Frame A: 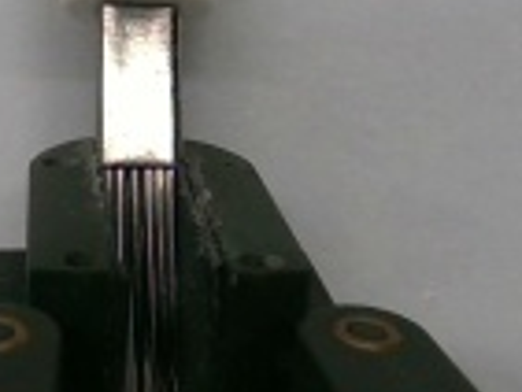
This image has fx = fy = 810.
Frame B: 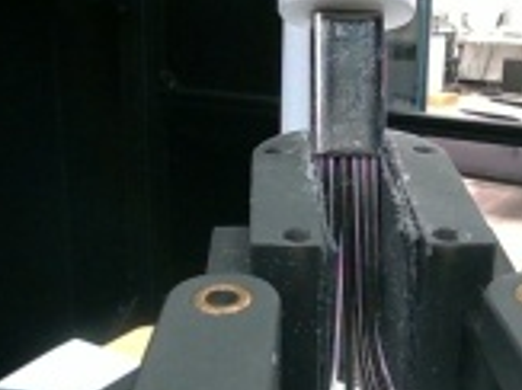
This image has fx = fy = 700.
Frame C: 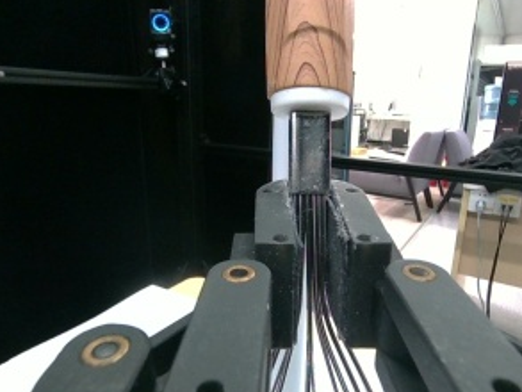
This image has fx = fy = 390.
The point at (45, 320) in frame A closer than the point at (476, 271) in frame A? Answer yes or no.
yes
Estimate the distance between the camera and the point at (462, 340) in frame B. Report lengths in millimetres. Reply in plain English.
The depth at the point at (462, 340) in frame B is 81 millimetres.
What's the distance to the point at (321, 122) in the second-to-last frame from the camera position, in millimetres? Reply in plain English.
From where the picture was taken, the point at (321, 122) in the second-to-last frame is about 101 millimetres away.
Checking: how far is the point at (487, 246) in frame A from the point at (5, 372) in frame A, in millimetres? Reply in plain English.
The point at (487, 246) in frame A and the point at (5, 372) in frame A are 73 millimetres apart.
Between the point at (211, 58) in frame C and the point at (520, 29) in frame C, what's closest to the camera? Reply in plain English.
The point at (211, 58) in frame C and the point at (520, 29) in frame C differ in depth, and the closer of them is the point at (211, 58) in frame C.
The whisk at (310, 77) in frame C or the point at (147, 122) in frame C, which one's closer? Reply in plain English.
Between the whisk at (310, 77) in frame C and the point at (147, 122) in frame C, the nearer to the camera turns out to be the whisk at (310, 77) in frame C.
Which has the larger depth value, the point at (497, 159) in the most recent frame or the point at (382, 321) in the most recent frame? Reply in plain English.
Comparing the point at (382, 321) in the most recent frame and the point at (497, 159) in the most recent frame, the more distant object is the point at (497, 159) in the most recent frame.
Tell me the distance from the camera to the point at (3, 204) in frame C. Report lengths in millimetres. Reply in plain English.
From where the picture was taken, the point at (3, 204) in frame C is about 1085 millimetres away.
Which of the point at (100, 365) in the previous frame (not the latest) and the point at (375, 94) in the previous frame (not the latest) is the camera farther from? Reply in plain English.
Between the point at (100, 365) in the previous frame (not the latest) and the point at (375, 94) in the previous frame (not the latest), the one lying at greater depth is the point at (100, 365) in the previous frame (not the latest).
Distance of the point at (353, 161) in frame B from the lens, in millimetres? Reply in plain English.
The distance from the camera to the point at (353, 161) in frame B comes out to 100 millimetres.
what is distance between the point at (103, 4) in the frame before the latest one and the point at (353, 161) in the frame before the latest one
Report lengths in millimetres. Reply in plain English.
The distance separating the point at (103, 4) in the frame before the latest one and the point at (353, 161) in the frame before the latest one is roughly 1521 millimetres.
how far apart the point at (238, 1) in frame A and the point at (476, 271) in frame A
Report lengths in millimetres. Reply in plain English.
In the real scene, the point at (238, 1) in frame A and the point at (476, 271) in frame A are separated by 49 millimetres, point to point.
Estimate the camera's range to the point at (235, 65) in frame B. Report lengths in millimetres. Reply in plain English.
In camera coordinates, the point at (235, 65) in frame B has a depth of 1498 millimetres.
